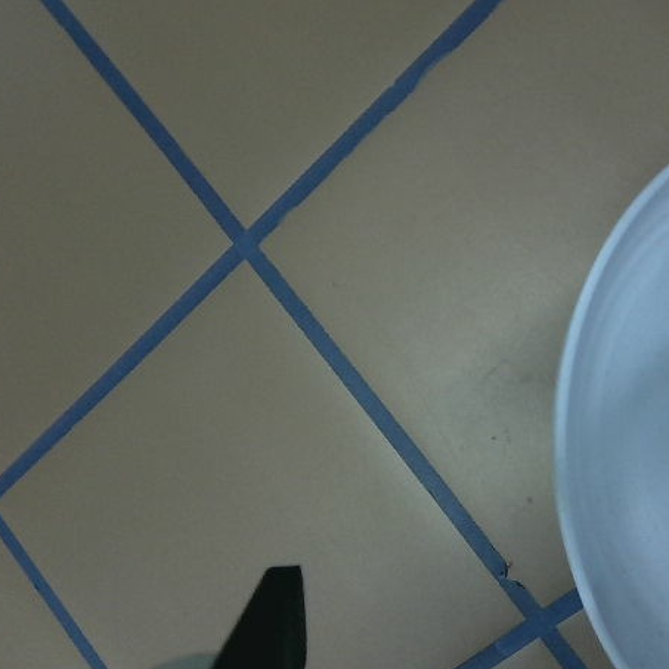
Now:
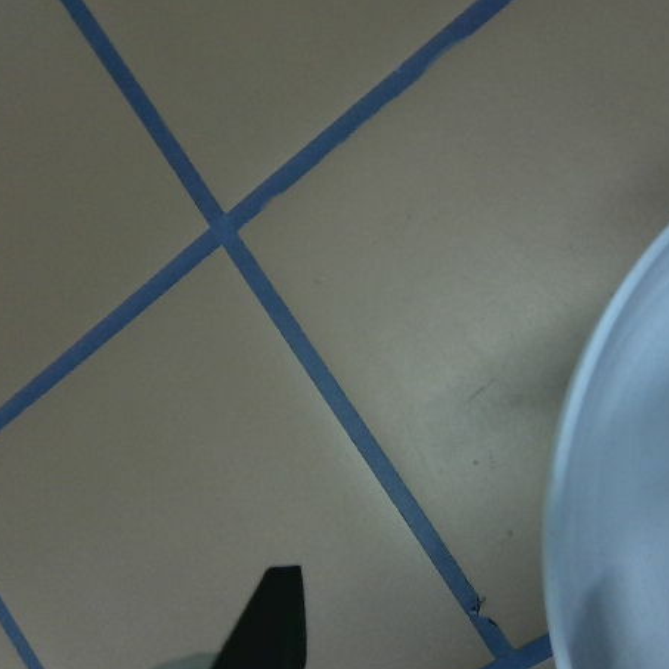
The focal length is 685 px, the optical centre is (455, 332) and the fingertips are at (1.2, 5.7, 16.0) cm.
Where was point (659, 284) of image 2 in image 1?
[637, 251]
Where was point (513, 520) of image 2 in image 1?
[531, 487]
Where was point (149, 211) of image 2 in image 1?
[176, 233]
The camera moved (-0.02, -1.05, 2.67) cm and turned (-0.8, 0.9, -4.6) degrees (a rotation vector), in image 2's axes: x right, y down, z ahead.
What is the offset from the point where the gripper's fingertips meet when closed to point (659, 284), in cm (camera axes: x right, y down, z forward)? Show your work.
In image 1: (637, 251)
Lens distortion: small
With the camera's turn undone = (637, 251) rotated by (0.8, -0.9, 4.6) degrees = (632, 256)
Parallax in y = 256 - 284 = -28 px
Pixels from centre = 256 - 332 = -76 px
Depth = (focal length × move down - pixels from centre × move ahead) / parallax = (685 × (-1.05) - (-76) × 2.67) / (-28) = (-719.25 - (-202.92)) / (-28) = -516.33 / (-28) = 18.4 cm
Right of the camera = (x - centre x) × depth / focal length = (659 - 455) × 18.4 / 685 = 5.5 cm
Down from the camera = (y - centre y) × depth / focal length = (284 - 332) × 18.4 / 685 = -1.3 cm
Offset = (right, down, depth) - fingertips = (5.5, -1.3, 18.4) - (1.2, 5.7, 16.0) = (4.3, -7.0, 2.4) cm
Would closing now pinch that exact spot? no
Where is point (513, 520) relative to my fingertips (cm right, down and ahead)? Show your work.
In image 1: (531, 487)
Lens distortion: small
With the camera's turn undone = (531, 487) rotated by (0.8, -0.9, 4.6) degrees = (508, 482)
Parallax in y = 482 - 520 = -38 px
Pixels from centre = 482 - 332 = 150 px
Depth = (focal length × move down - pixels from centre × move ahead) / parallax = (685 × (-1.05) - 150 × 2.67) / (-38) = (-719.25 - 400.5) / (-38) = -1119.75 / (-38) = 29.5 cm
Right of the camera = (x - centre x) × depth / focal length = (513 - 455) × 29.5 / 685 = 2.5 cm
Down from the camera = (y - centre y) × depth / focal length = (520 - 332) × 29.5 / 685 = 8.1 cm
Offset = (right, down, depth) - fingertips = (2.5, 8.1, 29.5) - (1.2, 5.7, 16.0) = (1.3, 2.4, 13.5) cm
Would closing now pinch that exact spot? no
